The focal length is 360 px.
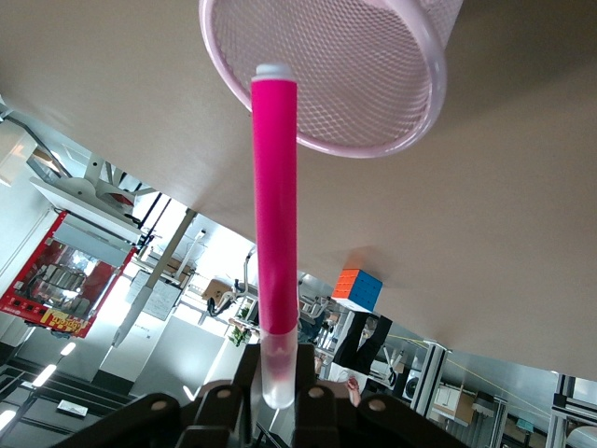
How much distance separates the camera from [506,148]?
24.8cm

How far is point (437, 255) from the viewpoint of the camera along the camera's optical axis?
461 millimetres

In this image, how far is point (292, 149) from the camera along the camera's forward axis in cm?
10.9

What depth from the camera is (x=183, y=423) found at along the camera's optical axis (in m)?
0.108

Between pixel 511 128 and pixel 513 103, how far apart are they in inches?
0.88

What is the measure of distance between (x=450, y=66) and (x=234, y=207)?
47.4 cm

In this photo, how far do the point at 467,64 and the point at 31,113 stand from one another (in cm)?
69.8

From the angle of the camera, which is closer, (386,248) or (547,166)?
(547,166)

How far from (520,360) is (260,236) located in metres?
0.911

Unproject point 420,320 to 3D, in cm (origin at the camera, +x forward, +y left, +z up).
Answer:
(85.6, -28.2, -22.0)

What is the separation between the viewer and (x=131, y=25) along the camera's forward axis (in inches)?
11.46

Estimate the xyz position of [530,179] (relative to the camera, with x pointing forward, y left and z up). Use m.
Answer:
(0.266, -0.170, 0.036)

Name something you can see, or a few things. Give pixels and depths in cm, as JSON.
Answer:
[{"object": "pink marker", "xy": [275, 206], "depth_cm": 11.2}, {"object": "pale pink cup", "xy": [326, 75], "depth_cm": 17.1}]

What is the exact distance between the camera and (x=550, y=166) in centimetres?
24.6

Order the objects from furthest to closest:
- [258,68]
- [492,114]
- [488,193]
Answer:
[488,193]
[492,114]
[258,68]

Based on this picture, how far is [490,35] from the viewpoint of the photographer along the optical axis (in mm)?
183

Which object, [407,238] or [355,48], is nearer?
[355,48]

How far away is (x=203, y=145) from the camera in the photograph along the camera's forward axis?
0.446 meters
